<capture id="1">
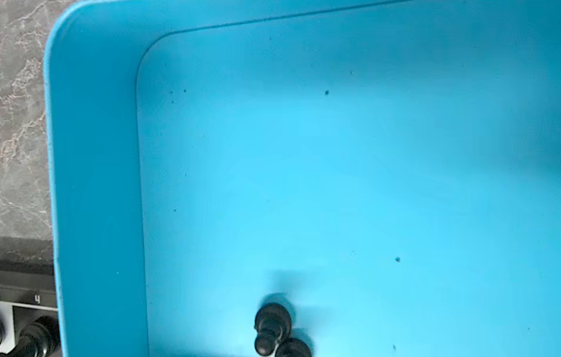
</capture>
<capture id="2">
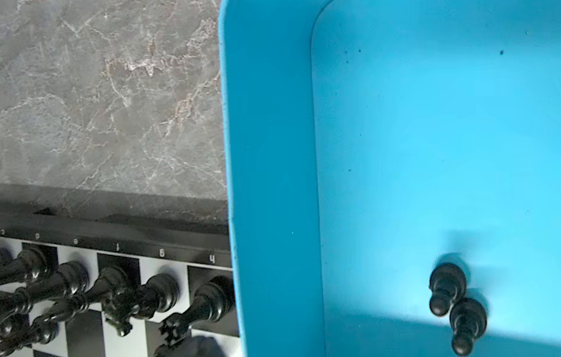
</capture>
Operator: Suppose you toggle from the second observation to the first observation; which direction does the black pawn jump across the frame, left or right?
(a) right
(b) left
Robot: b
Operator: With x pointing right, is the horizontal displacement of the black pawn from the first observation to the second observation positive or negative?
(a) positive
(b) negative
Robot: a
